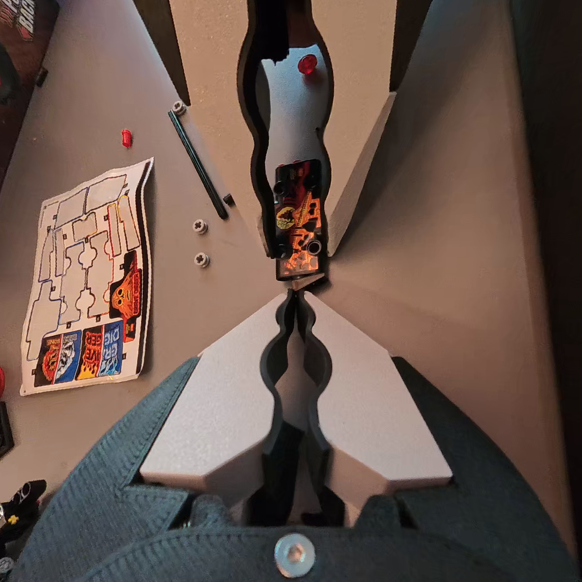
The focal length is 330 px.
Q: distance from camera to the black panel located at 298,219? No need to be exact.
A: Close to 0.16m.
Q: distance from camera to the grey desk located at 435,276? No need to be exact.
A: Close to 0.14m.
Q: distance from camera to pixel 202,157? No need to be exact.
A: Close to 0.21m.
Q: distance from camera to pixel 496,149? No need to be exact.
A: Close to 0.14m.
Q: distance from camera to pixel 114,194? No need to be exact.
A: Close to 0.22m.
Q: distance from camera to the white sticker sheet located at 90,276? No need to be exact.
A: Close to 0.22m.
